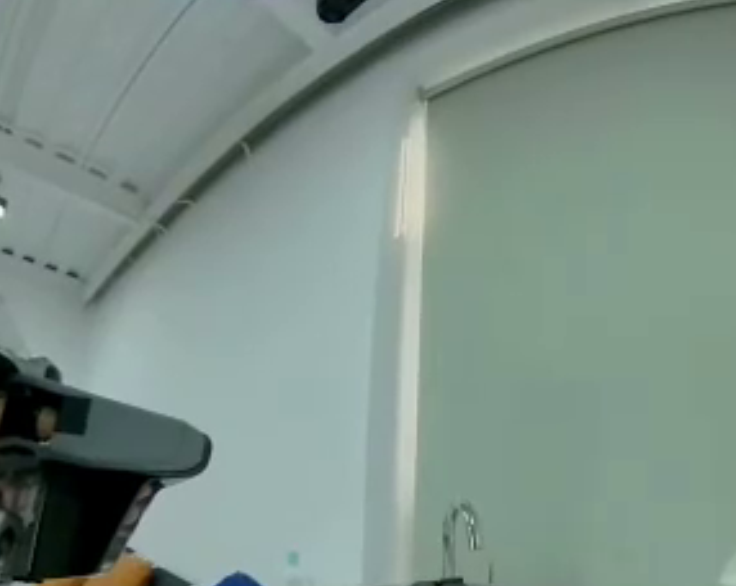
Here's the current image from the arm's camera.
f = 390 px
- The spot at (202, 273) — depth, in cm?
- 199.4 cm
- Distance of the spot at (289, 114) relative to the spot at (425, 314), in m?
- 1.533 m
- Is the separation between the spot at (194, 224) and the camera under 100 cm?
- no
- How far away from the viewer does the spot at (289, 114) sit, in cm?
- 211.2 cm
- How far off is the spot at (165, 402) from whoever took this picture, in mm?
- 1760 mm
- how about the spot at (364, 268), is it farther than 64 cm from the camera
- yes
